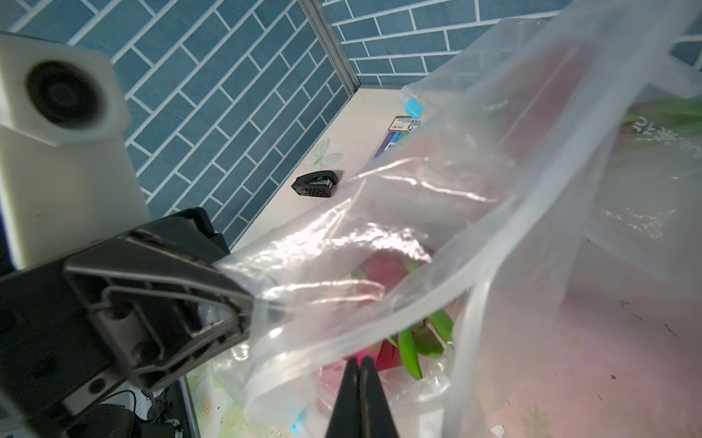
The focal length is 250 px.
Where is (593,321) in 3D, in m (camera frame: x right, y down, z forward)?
(0.232, 0.086, 0.239)

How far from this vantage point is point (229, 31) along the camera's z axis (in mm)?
486

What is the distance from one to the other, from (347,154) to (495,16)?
0.317 m

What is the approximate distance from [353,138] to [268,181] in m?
0.261

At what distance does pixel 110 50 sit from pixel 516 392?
2.332 ft

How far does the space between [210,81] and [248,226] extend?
321mm

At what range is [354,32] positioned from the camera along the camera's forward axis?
1.766 ft

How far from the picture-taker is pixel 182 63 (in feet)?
1.510

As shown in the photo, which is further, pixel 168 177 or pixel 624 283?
pixel 168 177

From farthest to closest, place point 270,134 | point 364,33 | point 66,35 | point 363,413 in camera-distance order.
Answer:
point 270,134 → point 364,33 → point 66,35 → point 363,413

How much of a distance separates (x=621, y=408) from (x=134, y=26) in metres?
0.766

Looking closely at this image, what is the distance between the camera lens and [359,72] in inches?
25.33

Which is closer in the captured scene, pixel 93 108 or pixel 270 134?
pixel 93 108

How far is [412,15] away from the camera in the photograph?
1.397ft

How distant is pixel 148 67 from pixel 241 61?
0.540 ft

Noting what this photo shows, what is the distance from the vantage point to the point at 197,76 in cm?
48.1

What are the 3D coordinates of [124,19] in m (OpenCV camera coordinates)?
(-0.369, -0.311, 0.396)

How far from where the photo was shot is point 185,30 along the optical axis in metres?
0.445

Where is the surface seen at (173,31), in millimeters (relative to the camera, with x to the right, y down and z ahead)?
(-321, -323, 435)

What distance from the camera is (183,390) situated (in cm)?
44.2

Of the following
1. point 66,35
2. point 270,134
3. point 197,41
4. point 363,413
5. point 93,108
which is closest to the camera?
point 363,413

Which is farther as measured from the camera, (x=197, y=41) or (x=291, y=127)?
(x=291, y=127)

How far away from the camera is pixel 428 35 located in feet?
1.445
